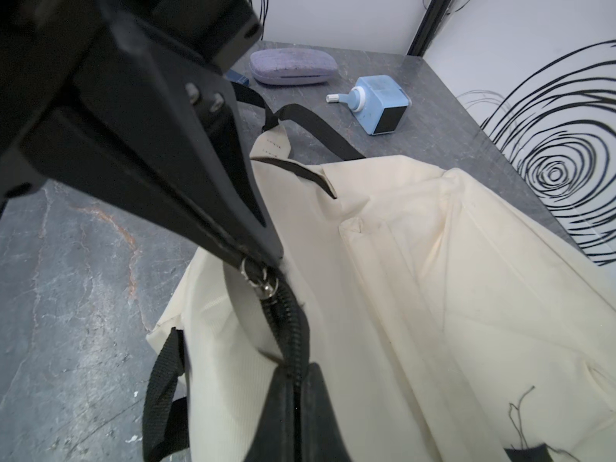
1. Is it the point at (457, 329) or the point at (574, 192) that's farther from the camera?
point at (574, 192)
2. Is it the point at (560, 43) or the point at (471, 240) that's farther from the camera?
point at (560, 43)
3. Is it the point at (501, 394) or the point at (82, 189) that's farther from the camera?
point at (501, 394)
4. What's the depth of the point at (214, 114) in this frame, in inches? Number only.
4.0
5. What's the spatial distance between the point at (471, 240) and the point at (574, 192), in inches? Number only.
10.9
